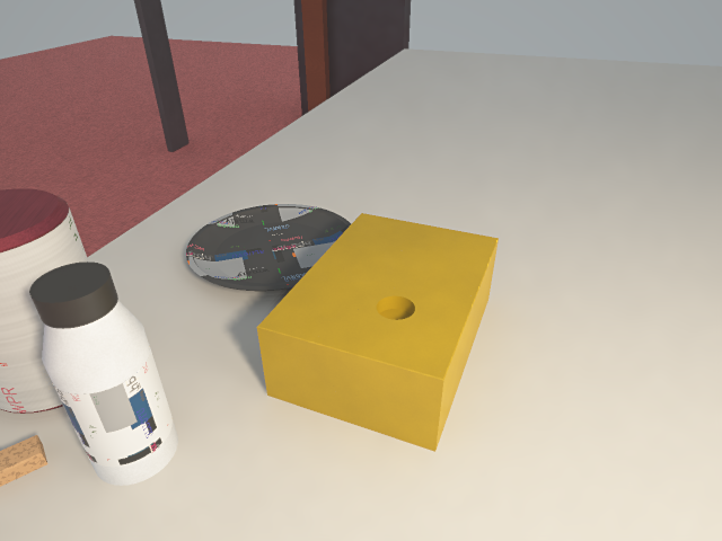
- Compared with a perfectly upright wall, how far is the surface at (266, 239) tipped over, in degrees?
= 90
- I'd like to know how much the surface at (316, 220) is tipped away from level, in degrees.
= 23
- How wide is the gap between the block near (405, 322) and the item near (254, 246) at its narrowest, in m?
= 0.008
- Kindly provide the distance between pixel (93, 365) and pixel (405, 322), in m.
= 0.150
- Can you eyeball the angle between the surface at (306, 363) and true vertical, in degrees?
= 0
